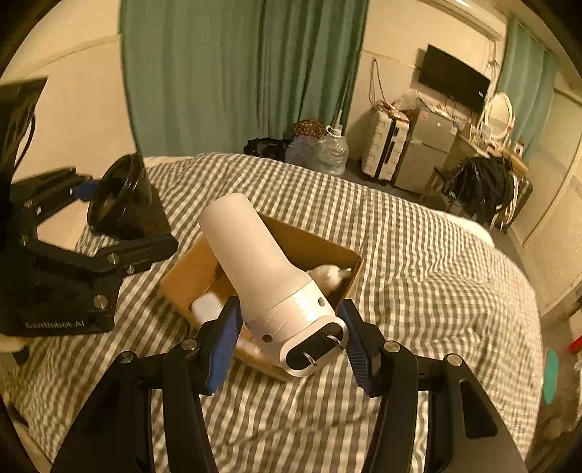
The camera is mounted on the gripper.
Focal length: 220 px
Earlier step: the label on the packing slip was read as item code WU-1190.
Q1. Next: the point seen at (207, 307) or pixel (407, 218), which is closer to the camera?
A1. point seen at (207, 307)

Q2. distance from camera to pixel (413, 104)? Report lengths in cm. Leave out the unit.
A2. 145.3

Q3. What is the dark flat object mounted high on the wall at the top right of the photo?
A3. A TV or monitor screen

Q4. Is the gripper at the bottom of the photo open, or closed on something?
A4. The gripper is closed around a white cylindrical object.

Q5. Is it the grey-and-white checked quilt seen at (418, 262) or the open brown cardboard box seen at (313, 247) that's farther from the camera?
A5. grey-and-white checked quilt

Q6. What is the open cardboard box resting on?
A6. The cardboard box is resting on a grey-and-white patterned bed cover.

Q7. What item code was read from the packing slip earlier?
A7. The item code read from the packing slip was WU-1190.

Q8. Checking: how far is pixel (178, 164) from my camera right now? Report lengths in cm. Leave out the unit.
A8. 56.3

